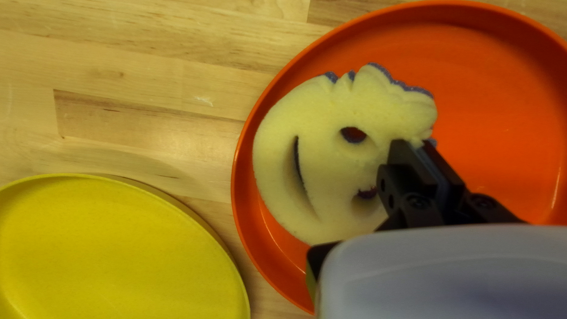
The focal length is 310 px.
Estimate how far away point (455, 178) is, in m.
0.118
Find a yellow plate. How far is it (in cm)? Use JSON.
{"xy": [106, 248], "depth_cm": 27.4}
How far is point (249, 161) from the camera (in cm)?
22.6
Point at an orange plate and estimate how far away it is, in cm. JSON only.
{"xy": [502, 106], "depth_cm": 21.1}
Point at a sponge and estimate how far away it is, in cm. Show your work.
Pixel: (319, 154)
Edge pixels: (290, 233), (378, 66)
Apparent size = √((378 − 290)² + (233 − 66)²) = 189 px
Real size ≈ 10.2 cm
Distance from the camera = focal length × real size ÷ apparent size = 310 × 10.2 ÷ 189 = 16.7 cm
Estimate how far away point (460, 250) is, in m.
0.073
